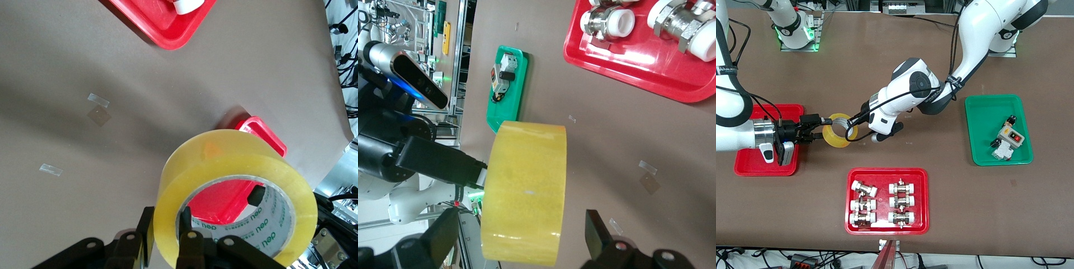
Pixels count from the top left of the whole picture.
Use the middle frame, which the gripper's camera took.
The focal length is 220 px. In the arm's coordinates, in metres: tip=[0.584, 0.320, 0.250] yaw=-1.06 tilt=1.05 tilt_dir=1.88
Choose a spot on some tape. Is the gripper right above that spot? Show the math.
Tape: pixel (526, 185)
Spot straight below the gripper: (524, 214)
Offset right in the picture: about 0.016 m
Offset up in the picture: about 0.025 m
Picture right, in the arm's axes = (cos(yaw), sin(yaw)) = (cos(-1.06), sin(-1.06)) = (0.489, -0.872)
Picture up, in the arm's axes = (-sin(yaw), cos(yaw)) = (0.872, 0.489)
Move = offset right * picture right + offset up * picture up = 0.016 * (0.489, -0.872) + 0.025 * (0.872, 0.489) = (0.030, -0.002) m
Target = tip + move = (0.584, 0.320) + (0.030, -0.002) = (0.614, 0.318) m
Distance to move = sqrt(0.030^2 + (-0.002)^2) = 0.030 m
Lined up (within 0.02 m)? 0.030 >= 0.02, so no
